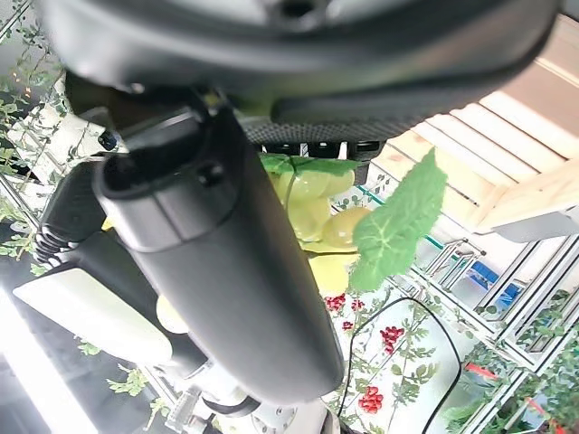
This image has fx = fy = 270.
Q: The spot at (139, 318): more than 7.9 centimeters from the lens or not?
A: yes
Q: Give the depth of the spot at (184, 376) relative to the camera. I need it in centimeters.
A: 19.8
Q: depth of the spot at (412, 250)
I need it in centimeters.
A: 9.8
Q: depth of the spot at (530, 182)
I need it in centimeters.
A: 53.2
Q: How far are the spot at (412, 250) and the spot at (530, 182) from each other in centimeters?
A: 61.8
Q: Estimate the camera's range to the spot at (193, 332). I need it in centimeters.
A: 6.7
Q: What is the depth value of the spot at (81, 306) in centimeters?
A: 13.7
